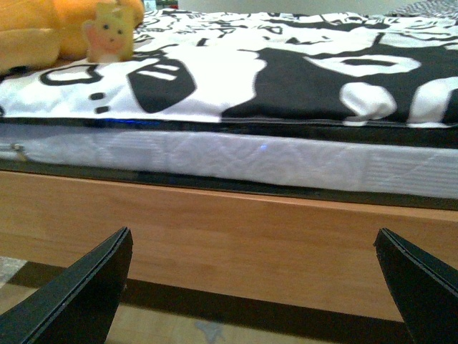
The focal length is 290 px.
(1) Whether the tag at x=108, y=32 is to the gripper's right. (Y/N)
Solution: N.
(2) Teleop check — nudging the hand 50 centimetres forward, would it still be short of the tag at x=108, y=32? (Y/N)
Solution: N.
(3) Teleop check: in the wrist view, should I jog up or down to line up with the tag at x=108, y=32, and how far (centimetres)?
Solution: up 4.9
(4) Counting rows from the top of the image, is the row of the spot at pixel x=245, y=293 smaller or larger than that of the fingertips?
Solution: Larger.
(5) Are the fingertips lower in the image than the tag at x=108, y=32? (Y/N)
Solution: Y.
